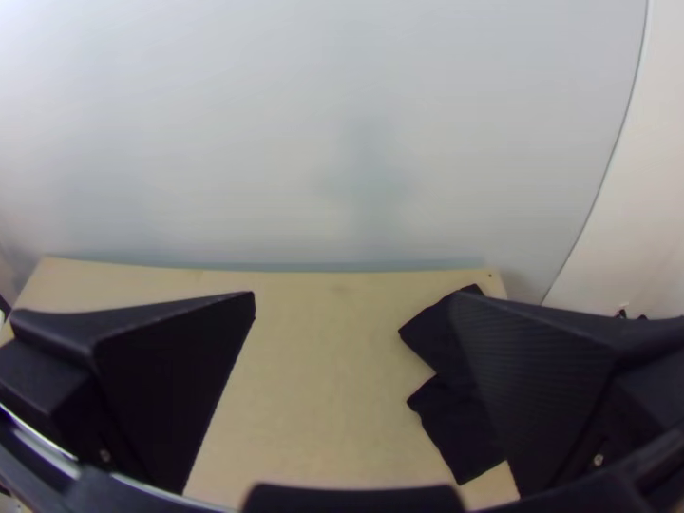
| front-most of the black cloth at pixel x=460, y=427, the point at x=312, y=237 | the black cloth at pixel x=460, y=427 |
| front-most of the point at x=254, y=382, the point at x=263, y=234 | the point at x=254, y=382 |
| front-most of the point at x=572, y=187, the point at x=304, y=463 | the point at x=304, y=463 |
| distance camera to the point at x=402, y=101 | 17.7 inches |
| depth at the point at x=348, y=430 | 16.4 inches |
